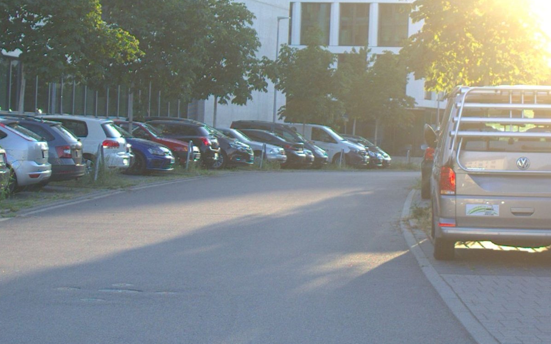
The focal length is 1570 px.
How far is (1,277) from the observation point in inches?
593

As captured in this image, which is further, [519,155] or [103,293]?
[519,155]

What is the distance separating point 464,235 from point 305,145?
41680 mm

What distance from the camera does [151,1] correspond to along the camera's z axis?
44.0 meters

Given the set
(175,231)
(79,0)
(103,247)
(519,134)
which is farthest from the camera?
(79,0)

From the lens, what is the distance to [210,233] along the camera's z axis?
2165cm

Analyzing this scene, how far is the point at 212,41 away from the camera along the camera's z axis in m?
45.3

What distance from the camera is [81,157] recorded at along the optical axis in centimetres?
3072

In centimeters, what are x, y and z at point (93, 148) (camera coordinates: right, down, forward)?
(-362, -47, 3109)

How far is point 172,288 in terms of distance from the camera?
573 inches

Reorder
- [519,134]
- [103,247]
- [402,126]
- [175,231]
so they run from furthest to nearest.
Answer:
[402,126], [175,231], [103,247], [519,134]

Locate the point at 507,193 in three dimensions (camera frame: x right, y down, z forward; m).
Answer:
(2.47, 0.22, 16.88)

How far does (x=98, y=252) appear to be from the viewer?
60.1ft

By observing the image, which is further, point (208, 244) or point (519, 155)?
point (208, 244)

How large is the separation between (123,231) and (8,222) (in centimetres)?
221

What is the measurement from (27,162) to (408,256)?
11445 mm

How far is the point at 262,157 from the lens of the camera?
168 feet

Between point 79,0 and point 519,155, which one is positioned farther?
point 79,0

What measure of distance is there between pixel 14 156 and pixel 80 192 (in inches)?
176

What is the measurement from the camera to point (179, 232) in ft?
71.2

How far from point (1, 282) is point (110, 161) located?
19119mm

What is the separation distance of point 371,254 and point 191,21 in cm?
2533

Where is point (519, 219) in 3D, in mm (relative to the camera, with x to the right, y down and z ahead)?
(2595, 502, 16860)
